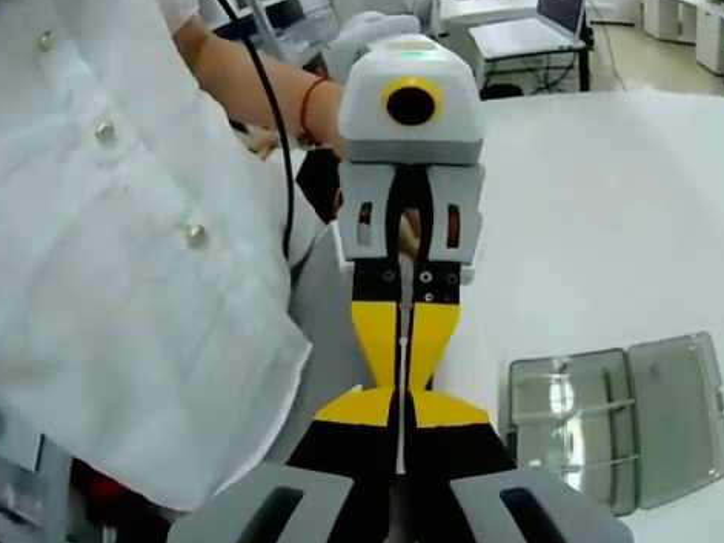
Q: Less than 300 mm between the lens and pixel (512, 23)? (yes/no)
A: no
Q: Less than 400 mm between the lens and pixel (192, 369)? (yes/no)
A: yes
Q: Less than 1000 mm between the lens and pixel (571, 143)? (yes/no)
A: yes
Q: Less than 680 mm between the lens and pixel (248, 13)? (yes/no)
A: no
